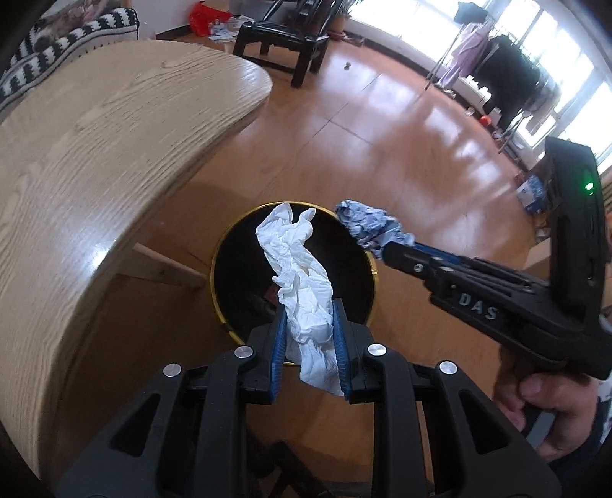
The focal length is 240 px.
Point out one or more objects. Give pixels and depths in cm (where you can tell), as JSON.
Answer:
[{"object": "blue paper", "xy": [367, 224]}, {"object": "light wooden table", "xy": [95, 153]}, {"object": "crumpled white tissue", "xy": [296, 268], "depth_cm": 12.9}]

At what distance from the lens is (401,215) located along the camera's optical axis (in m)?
0.817

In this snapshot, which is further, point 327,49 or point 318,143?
point 327,49

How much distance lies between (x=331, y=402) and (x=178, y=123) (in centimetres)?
61.3

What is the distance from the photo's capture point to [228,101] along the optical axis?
16.4 centimetres

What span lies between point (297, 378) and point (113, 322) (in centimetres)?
47.6

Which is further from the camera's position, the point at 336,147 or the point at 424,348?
the point at 336,147

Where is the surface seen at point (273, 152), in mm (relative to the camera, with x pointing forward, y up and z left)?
(761, 331, 114)

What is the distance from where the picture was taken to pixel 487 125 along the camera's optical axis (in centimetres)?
206.9

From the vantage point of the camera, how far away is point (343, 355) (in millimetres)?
78

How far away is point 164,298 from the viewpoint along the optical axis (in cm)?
47.7

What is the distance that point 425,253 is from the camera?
13.7cm

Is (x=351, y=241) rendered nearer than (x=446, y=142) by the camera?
Yes

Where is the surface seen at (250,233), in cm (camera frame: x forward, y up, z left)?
(37.3, 2.3, 9.1)

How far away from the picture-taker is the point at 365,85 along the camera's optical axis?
1.291 m

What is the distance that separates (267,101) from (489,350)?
3.725ft

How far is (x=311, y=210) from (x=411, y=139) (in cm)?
125.7

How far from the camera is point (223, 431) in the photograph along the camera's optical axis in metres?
0.041
